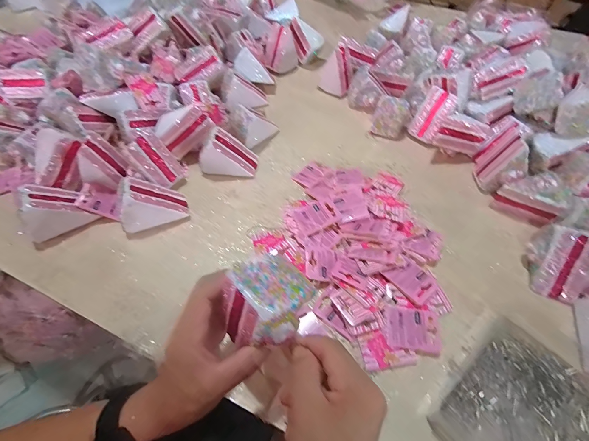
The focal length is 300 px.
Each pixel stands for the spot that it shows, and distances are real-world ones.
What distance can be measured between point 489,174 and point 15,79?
2.856ft

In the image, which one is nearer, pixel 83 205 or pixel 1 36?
pixel 83 205

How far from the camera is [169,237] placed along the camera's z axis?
438mm

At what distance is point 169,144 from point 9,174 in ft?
0.86

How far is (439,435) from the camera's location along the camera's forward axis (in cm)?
30.2

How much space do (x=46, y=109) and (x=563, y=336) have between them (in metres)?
0.84

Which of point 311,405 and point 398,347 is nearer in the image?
point 311,405

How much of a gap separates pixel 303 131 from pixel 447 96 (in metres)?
0.26

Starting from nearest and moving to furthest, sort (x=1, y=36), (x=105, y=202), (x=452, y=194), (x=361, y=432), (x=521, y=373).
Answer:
(x=361, y=432)
(x=521, y=373)
(x=105, y=202)
(x=452, y=194)
(x=1, y=36)

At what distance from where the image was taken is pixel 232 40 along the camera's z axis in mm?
681

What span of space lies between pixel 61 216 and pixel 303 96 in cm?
50.0

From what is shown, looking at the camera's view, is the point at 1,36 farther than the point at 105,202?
Yes

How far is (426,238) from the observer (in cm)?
42.5

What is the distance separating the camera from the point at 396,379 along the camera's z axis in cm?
33.3

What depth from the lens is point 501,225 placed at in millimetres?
459

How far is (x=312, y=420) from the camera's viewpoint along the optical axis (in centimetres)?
19.4

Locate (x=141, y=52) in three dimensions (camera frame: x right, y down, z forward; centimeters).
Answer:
(-30.7, -33.8, 60.2)

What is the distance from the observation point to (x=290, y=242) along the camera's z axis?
418 mm

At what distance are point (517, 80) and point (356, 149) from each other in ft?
1.03

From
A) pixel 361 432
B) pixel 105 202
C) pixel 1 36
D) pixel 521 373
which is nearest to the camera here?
pixel 361 432

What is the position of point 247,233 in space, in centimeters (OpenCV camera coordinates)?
(-6.9, 1.8, 44.3)

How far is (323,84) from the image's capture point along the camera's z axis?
25.24 inches

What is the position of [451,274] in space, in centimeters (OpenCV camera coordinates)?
(22.0, 7.6, 42.1)
